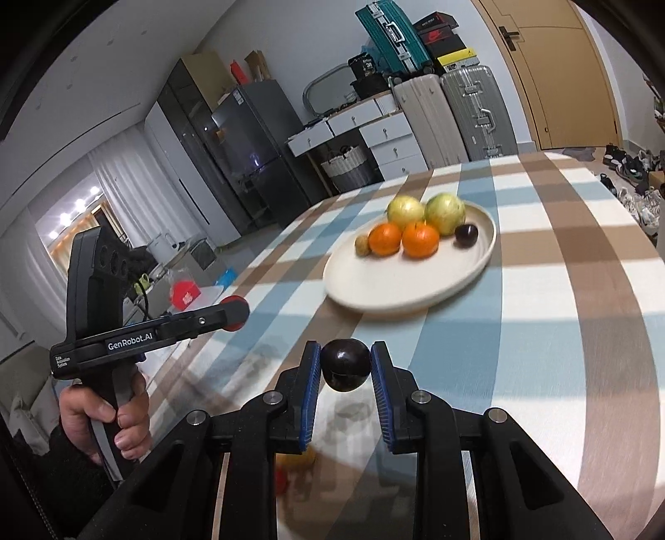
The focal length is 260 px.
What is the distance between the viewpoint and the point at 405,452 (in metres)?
0.06

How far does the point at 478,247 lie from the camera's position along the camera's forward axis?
0.24 meters

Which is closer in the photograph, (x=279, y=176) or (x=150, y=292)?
(x=150, y=292)

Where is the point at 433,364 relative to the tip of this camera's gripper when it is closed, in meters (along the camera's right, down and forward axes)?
(0.063, 0.019, 0.042)

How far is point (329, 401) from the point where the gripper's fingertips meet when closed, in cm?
8.0

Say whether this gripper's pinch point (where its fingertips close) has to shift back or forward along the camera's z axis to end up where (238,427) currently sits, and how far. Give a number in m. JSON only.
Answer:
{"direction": "back", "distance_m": 0.068}

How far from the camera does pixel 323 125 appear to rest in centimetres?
163.1

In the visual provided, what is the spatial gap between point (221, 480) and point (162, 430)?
0.596 feet

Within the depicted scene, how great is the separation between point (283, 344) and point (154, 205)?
382.1 centimetres

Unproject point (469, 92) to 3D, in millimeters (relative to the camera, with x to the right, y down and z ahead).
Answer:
(740, -1164, 1052)

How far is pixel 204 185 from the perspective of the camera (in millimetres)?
2734

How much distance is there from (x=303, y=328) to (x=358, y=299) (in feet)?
0.23

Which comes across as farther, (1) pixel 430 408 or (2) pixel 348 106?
(2) pixel 348 106

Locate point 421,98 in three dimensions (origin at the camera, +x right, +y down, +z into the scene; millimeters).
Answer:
(483, -1195, 1227)

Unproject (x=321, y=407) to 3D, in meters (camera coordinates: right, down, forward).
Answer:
(-0.019, 0.095, 0.186)

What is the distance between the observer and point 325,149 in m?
2.11

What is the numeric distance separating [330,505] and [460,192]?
43.6 centimetres

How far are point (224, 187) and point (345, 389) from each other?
3.16 meters

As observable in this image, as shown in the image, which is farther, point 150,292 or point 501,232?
point 150,292

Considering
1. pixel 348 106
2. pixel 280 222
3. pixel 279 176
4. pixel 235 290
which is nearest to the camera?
pixel 235 290

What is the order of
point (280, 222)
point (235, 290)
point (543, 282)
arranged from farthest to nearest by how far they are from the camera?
point (280, 222), point (235, 290), point (543, 282)

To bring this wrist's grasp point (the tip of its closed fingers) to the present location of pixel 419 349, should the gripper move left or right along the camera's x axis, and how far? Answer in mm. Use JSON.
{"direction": "right", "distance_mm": 56}

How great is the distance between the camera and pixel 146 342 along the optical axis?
12.9cm

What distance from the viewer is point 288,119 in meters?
2.00

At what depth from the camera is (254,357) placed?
0.28 metres

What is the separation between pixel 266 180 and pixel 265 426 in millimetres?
2544

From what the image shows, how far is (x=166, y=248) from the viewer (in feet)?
4.54
